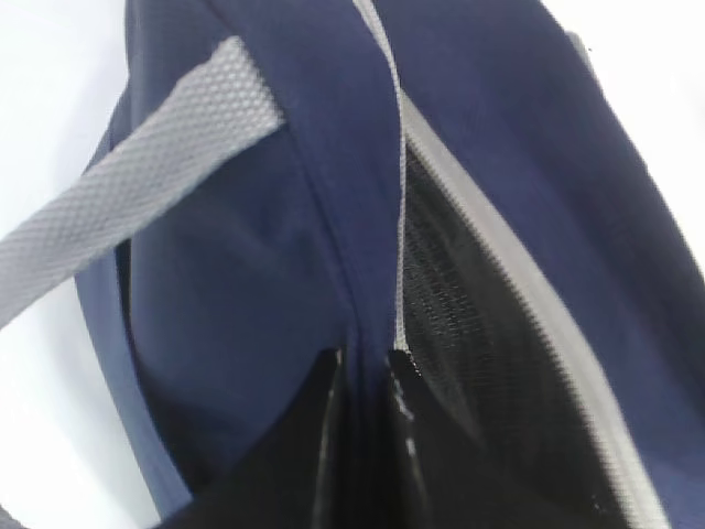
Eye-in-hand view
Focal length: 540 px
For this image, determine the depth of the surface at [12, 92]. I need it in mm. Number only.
281

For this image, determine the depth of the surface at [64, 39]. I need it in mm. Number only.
303

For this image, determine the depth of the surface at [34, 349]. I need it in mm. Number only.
249

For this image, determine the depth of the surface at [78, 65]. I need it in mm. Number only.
301

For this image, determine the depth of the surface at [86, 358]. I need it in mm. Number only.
256

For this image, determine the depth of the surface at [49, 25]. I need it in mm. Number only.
301

